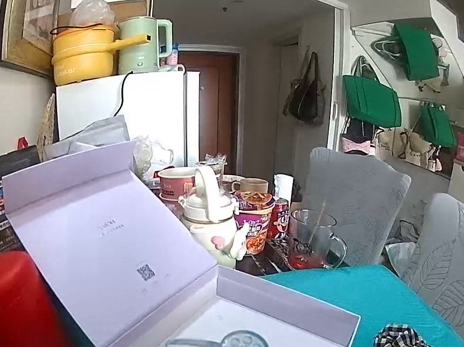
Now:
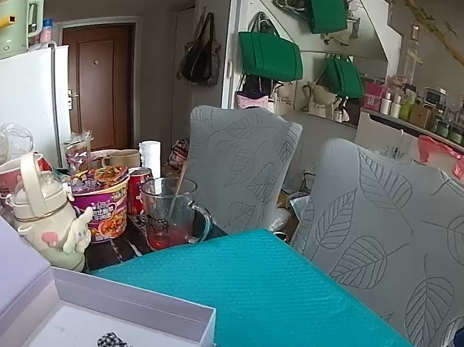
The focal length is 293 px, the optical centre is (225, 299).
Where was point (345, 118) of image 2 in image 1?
[438, 168]
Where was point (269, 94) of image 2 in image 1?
[371, 139]
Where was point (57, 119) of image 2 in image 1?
[187, 139]
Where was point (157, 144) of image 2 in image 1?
[289, 179]
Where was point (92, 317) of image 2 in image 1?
[247, 312]
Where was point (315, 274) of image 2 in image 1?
[422, 306]
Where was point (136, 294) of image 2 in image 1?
[296, 298]
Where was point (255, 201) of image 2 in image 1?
[366, 241]
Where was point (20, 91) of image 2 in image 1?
[154, 107]
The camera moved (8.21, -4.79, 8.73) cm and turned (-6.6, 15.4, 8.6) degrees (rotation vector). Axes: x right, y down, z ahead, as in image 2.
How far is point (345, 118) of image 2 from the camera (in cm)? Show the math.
Same point in image 1: (438, 168)
Lens distortion: too large to triangulate
Depth ≈ 199.1 cm
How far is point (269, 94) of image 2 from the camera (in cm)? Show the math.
Same point in image 1: (371, 139)
Lens distortion: too large to triangulate
Depth ≈ 156.2 cm
